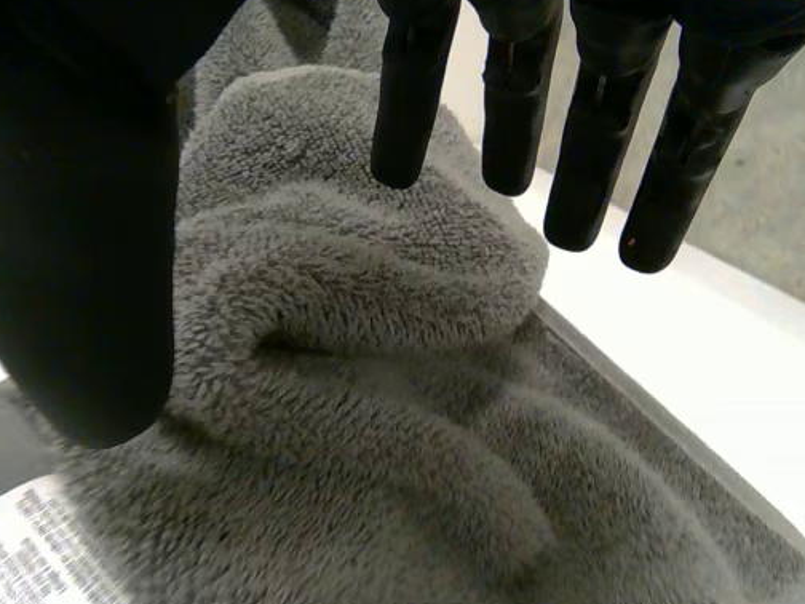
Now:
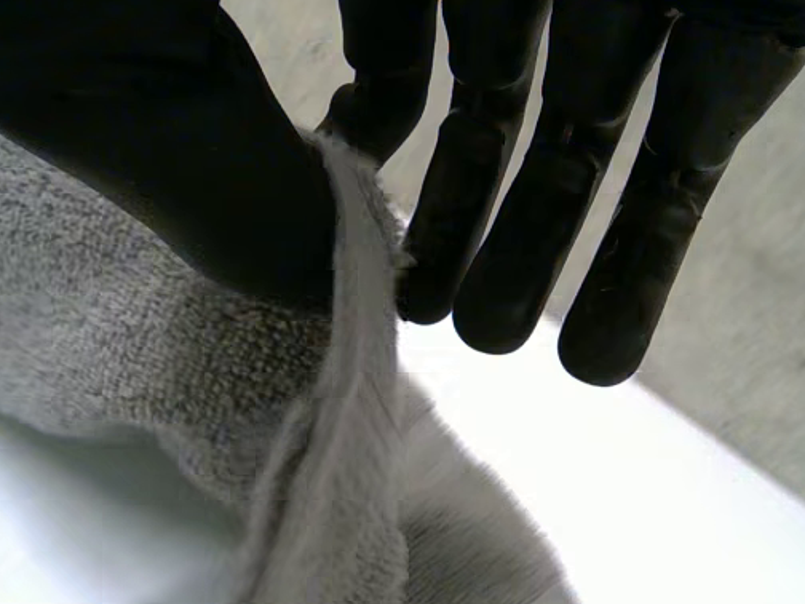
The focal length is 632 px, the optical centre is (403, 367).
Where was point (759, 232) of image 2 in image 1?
out of view
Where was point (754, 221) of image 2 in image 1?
out of view
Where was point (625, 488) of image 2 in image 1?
out of view
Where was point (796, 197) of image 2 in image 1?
out of view
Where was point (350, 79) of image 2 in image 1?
[788, 190]
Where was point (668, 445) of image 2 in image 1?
out of view
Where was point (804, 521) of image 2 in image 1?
out of view
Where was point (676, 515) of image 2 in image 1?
out of view
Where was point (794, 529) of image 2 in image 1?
out of view
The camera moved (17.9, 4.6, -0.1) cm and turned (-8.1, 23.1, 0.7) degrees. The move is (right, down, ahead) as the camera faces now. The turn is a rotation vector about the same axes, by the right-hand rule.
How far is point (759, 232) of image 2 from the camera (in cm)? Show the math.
Match in image 1: out of view, so can't triangulate
Estimated depth ≈ 56.5 cm
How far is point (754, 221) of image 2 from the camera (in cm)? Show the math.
Match in image 1: out of view, so can't triangulate
Estimated depth ≈ 56.5 cm
